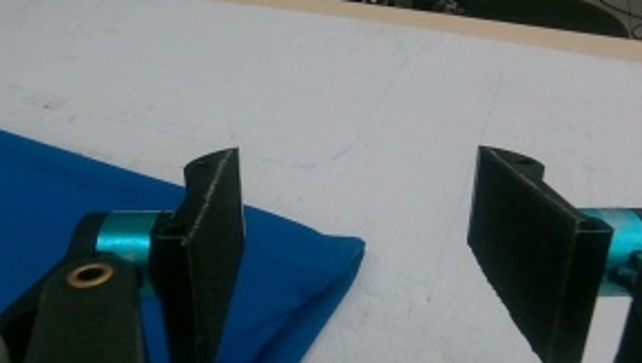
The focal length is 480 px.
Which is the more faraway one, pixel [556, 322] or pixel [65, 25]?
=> pixel [65, 25]
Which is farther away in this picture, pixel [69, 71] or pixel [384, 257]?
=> pixel [69, 71]
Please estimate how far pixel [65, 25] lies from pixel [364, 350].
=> 43.7 centimetres
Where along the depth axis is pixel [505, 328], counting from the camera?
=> 20.2 centimetres
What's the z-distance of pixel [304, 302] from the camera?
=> 20.7 centimetres
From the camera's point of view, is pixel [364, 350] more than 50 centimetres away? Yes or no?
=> no
